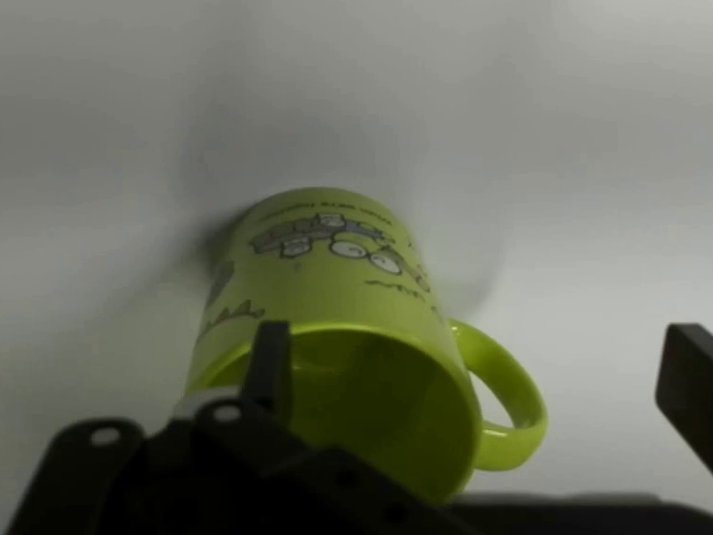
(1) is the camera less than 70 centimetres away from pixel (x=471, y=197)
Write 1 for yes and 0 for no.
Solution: 1
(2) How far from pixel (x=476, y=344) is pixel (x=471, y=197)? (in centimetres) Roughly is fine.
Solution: 6 centimetres
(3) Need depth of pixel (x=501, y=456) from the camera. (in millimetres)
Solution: 222 millimetres
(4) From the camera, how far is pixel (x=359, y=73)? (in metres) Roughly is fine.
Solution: 0.24 metres
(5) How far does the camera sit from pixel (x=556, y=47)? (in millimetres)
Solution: 238 millimetres
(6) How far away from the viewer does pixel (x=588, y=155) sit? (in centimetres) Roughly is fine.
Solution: 26 centimetres
